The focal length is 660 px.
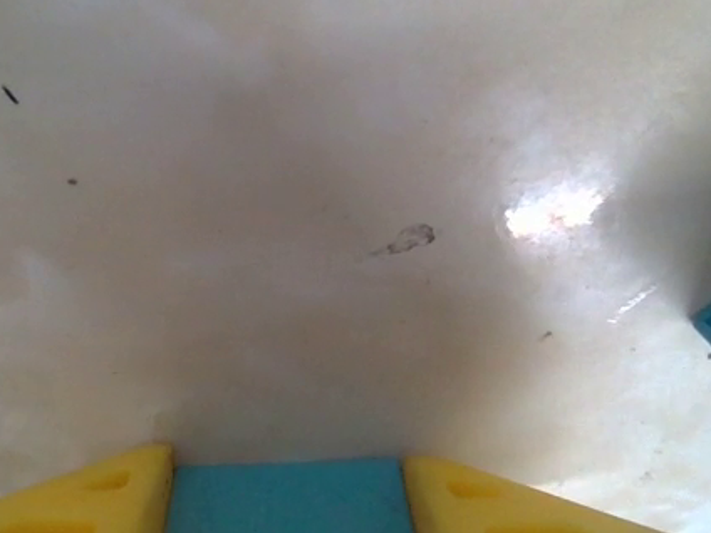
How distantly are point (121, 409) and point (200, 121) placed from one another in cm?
4.2

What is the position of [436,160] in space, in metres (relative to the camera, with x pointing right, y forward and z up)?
(0.009, 0.074, 0.012)

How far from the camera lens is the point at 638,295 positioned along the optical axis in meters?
0.086

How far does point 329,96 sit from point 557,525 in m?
0.052

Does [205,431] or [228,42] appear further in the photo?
[205,431]

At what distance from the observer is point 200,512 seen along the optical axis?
0.280 ft

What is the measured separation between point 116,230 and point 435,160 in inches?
1.46

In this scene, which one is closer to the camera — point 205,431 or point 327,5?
point 327,5

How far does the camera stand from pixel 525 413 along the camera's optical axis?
94mm

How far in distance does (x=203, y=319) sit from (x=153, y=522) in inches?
0.96

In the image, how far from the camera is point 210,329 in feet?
0.268

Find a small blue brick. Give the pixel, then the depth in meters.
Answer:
[285,523], 0.085 meters

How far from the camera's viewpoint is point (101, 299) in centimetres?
7.8

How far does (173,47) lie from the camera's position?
0.212ft

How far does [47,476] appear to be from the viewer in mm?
91

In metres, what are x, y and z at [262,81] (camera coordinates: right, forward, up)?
(-0.010, 0.067, 0.019)

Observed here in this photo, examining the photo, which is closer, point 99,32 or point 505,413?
point 99,32

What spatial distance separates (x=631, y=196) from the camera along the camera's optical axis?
7.9 cm
